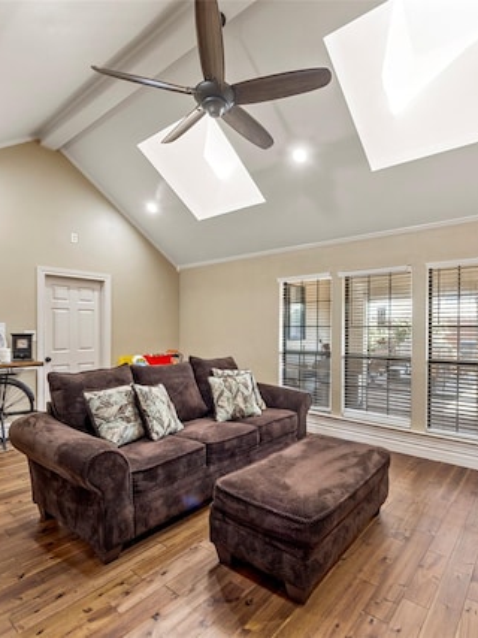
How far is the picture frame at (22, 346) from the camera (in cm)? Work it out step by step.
Opposite edges: (23, 331), (22, 361)
Real size ≈ 34.0 cm
Size in the image = √((23 - 22)² + (361 - 331)²) = 30 px
Focal length ≈ 370 px
Distance from the camera = focal length × real size / size in the image = 370 × 34.0 / 30 = 419.3 cm
